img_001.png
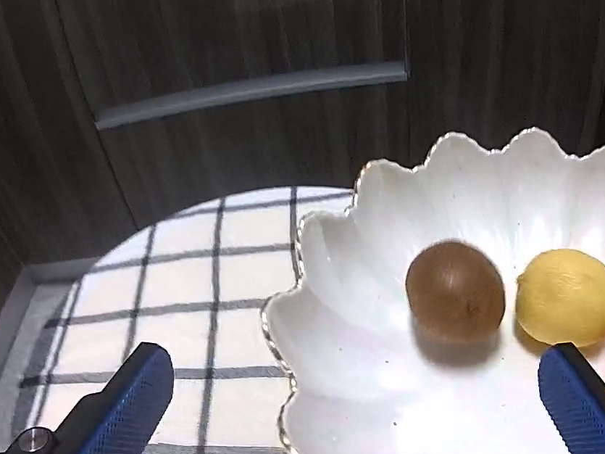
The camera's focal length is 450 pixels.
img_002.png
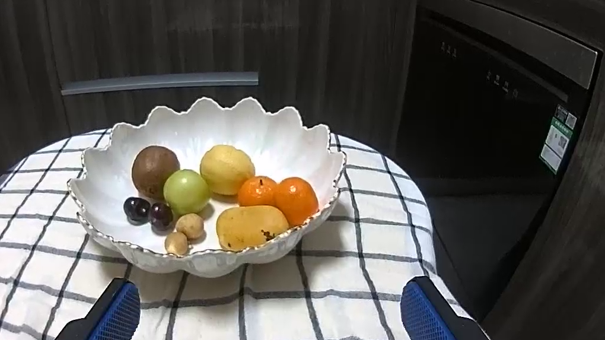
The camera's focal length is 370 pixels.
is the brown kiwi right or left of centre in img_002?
left
